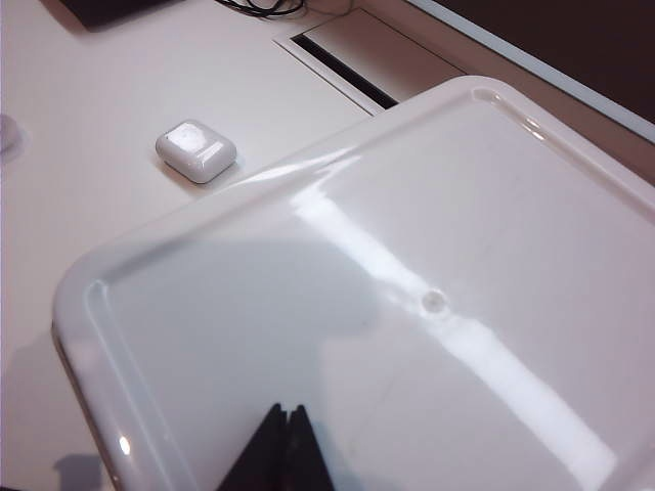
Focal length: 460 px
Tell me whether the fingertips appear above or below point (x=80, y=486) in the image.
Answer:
above
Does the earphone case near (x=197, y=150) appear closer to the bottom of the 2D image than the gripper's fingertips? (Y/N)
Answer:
N
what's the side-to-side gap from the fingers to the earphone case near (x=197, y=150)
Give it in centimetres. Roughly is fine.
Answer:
left: 10
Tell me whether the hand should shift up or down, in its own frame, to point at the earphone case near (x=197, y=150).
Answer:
down
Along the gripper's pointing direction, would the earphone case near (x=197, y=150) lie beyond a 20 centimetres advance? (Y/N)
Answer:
Y
